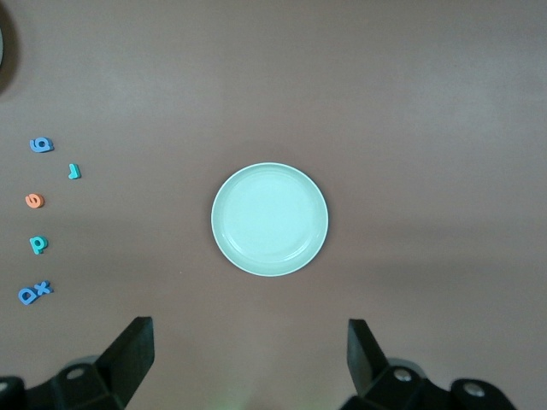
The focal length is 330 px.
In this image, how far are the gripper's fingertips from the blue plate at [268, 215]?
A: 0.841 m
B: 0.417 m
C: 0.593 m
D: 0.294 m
B
